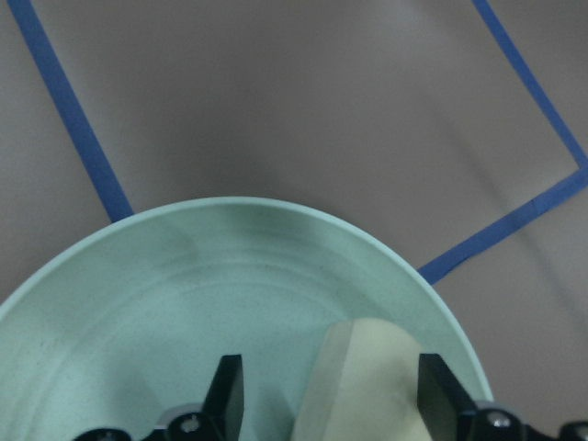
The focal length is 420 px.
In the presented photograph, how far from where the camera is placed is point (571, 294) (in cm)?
22.4

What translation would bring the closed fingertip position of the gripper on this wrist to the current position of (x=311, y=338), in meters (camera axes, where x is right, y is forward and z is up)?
(-0.006, 0.024, 0.007)

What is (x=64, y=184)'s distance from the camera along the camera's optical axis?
0.608 ft

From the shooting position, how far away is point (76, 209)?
7.22 inches

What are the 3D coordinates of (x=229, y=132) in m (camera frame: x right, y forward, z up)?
(-0.034, 0.210, 0.043)

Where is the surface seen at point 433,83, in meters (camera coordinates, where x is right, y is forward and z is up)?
(0.079, 0.248, 0.080)

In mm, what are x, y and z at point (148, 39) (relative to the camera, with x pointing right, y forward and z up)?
(-76, 215, 91)

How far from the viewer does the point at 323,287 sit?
189 millimetres

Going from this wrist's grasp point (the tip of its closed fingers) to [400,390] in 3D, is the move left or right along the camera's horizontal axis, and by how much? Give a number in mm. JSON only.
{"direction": "right", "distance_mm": 26}

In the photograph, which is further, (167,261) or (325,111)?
(325,111)

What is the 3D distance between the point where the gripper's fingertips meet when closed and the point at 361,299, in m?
0.04

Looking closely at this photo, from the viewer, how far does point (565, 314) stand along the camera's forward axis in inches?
8.66

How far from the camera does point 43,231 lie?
17.8 centimetres

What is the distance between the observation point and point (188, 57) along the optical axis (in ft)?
0.71

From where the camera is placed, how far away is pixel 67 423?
15.4cm

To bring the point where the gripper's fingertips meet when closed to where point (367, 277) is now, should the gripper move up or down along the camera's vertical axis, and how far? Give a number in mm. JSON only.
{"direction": "up", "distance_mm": 33}

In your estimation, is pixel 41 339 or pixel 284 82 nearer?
pixel 41 339

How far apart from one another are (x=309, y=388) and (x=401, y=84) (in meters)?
0.17

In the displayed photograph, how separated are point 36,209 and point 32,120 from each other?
0.04 meters

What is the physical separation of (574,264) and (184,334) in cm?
20.7

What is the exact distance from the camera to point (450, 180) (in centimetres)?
22.9

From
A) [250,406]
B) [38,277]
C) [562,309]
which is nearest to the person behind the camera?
[38,277]

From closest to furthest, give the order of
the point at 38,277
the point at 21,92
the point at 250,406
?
the point at 38,277, the point at 250,406, the point at 21,92

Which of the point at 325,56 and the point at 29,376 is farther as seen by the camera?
the point at 325,56

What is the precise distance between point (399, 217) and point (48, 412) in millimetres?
170

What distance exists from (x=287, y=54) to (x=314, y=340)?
150 millimetres

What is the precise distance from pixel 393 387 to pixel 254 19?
0.647 feet
